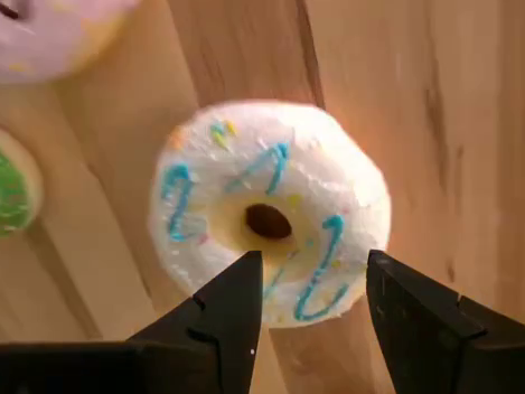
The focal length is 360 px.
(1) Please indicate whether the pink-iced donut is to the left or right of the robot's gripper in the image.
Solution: left
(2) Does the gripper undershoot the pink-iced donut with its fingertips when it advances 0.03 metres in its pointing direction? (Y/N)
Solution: N
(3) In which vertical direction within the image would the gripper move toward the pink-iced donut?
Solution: up
